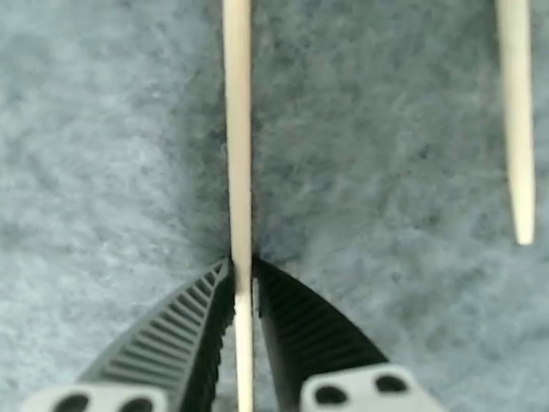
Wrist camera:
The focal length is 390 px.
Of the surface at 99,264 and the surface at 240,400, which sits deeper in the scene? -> The surface at 240,400
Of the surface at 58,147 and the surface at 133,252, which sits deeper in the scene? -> The surface at 133,252
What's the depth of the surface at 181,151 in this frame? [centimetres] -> Approximately 11.8 cm
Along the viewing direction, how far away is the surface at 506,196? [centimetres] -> Approximately 12.9 cm
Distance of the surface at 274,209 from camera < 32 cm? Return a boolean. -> True
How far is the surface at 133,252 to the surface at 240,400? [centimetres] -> Approximately 9.3 cm
